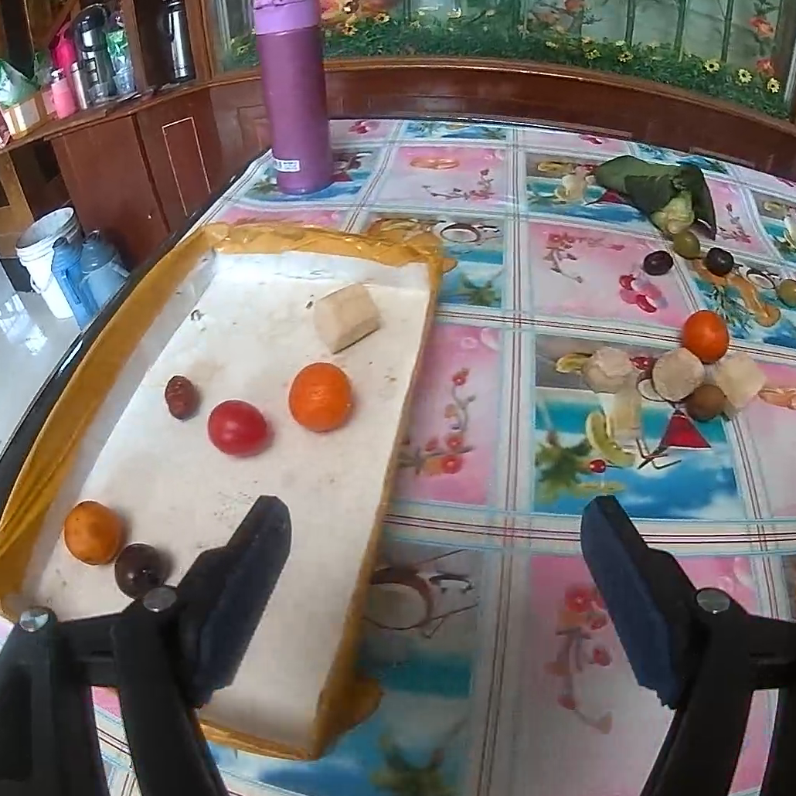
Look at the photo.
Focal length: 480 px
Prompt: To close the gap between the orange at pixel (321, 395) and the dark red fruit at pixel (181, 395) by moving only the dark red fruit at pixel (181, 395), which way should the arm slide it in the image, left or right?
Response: Right

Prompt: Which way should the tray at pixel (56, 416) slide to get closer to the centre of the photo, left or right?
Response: Right

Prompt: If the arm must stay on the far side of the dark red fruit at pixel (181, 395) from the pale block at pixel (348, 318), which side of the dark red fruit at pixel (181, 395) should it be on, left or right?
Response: Left

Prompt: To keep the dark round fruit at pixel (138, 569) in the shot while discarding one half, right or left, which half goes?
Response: Right

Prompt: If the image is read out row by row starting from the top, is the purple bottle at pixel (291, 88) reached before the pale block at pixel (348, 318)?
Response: Yes

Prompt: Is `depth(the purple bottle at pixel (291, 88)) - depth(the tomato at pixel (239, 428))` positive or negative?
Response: Positive

